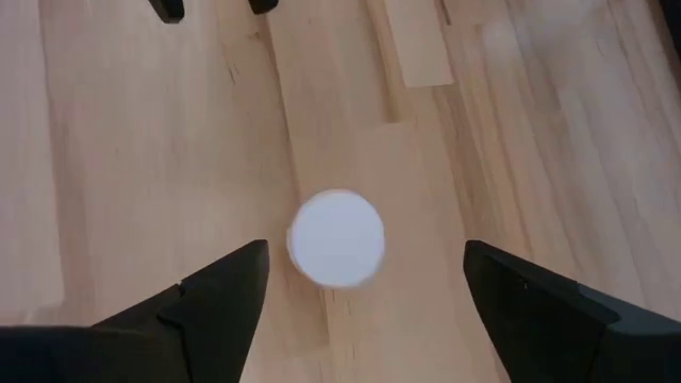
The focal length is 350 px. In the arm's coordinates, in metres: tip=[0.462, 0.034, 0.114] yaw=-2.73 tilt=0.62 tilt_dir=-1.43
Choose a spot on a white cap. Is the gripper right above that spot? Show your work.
White cap: pixel (336, 237)
Spot straight below the gripper: (340, 260)
Gap right in the picture ≈ -0.002 m
Gap up in the picture ≈ 0.011 m
Picture right, in the arm's axes = (cos(yaw), sin(yaw)) = (cos(-2.73), sin(-2.73)) = (-0.916, -0.400)
Picture up, in the arm's axes = (-sin(yaw), cos(yaw)) = (0.400, -0.916)
Move = gap right × picture right + gap up × picture up = -0.002 × (-0.916, -0.400) + 0.011 × (0.400, -0.916) = (0.006, -0.009) m
Goal = tip + move = (0.462, 0.034) + (0.006, -0.009) = (0.468, 0.025) m
Distance to move = √(0.006² + (-0.009)²) = 0.011 m
Lined up (within 0.02 m)? 0.011 < 0.02, so yes
